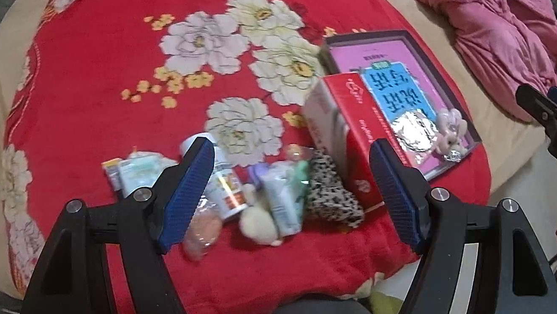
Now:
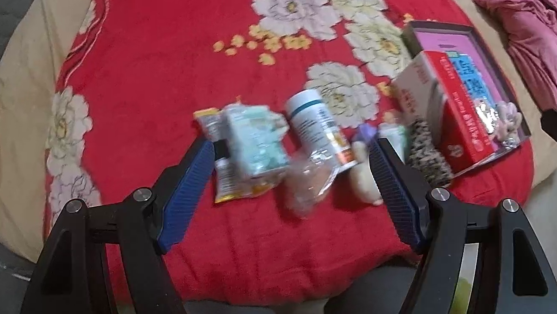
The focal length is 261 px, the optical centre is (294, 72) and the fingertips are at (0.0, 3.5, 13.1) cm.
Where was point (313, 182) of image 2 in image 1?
[199, 228]
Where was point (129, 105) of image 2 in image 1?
[57, 158]
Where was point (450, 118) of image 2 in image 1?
[354, 150]
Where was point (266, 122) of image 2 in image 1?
[152, 172]
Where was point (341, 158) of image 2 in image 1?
[231, 202]
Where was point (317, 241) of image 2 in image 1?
[217, 279]
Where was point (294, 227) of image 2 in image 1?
[195, 266]
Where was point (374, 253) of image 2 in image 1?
[274, 292]
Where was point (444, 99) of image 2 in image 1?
[346, 130]
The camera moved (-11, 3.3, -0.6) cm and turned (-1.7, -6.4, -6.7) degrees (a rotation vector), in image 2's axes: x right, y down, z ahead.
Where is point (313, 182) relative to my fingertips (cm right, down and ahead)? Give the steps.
Match in image 1: (199, 228)
Lens distortion: too large to triangulate
Estimated depth ≈ 24.1 cm
Right of the camera ≈ 1.9 cm
Down from the camera ≈ 10.9 cm
Offset = (right, down, depth) − fingertips = (1.9, 10.9, 24.1) − (0.0, 3.5, 13.1) = (1.9, 7.4, 11.0) cm
If I closed now, would that point be between the fingertips? no
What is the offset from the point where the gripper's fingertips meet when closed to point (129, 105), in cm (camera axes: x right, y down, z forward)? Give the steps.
Match in image 1: (57, 158)
Lens distortion: too large to triangulate
Estimated depth ≈ 28.7 cm
Right of the camera ≈ -21.3 cm
Down from the camera ≈ 4.3 cm
Offset = (right, down, depth) − fingertips = (-21.3, 4.3, 28.7) − (0.0, 3.5, 13.1) = (-21.3, 0.8, 15.6) cm
If I closed now, would that point be between the fingertips? no
